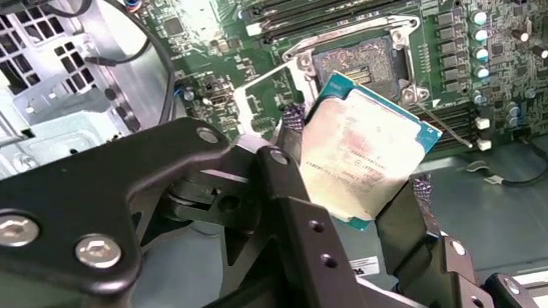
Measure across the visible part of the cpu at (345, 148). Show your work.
True size ≈ 4.2 cm
Edges: (305, 125), (404, 182)
Size in pixels = √((404 − 305)² + (182 − 125)²) = 114 px
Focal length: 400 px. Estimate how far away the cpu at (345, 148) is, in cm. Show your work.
Distance from the camera = focal length × true size / size in pixels = 400 × 4.2 / 114 = 14.7 cm
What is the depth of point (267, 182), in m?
0.098
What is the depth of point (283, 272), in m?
0.079
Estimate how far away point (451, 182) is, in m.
0.326
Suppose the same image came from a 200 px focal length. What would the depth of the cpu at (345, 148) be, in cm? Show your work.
Distance from the camera = focal length × true size / size in pixels = 200 × 4.2 / 114 = 7.4 cm
